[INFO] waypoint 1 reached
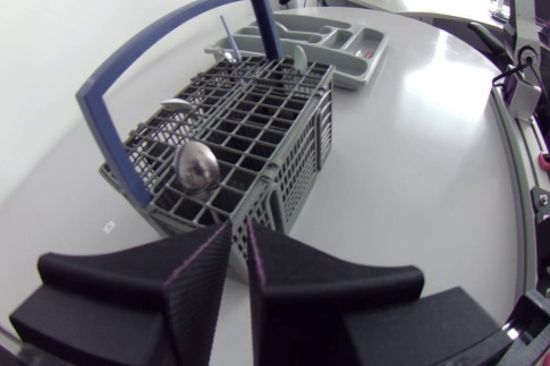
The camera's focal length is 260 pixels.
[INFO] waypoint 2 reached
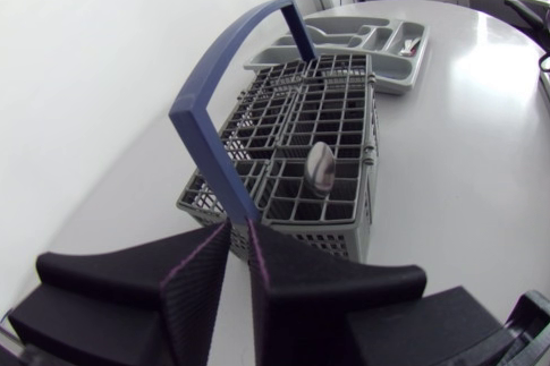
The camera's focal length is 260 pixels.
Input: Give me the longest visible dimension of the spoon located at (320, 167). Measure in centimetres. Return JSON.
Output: {"estimate_cm": 3.4}
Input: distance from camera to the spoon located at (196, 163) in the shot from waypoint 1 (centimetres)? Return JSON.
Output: {"estimate_cm": 15.6}
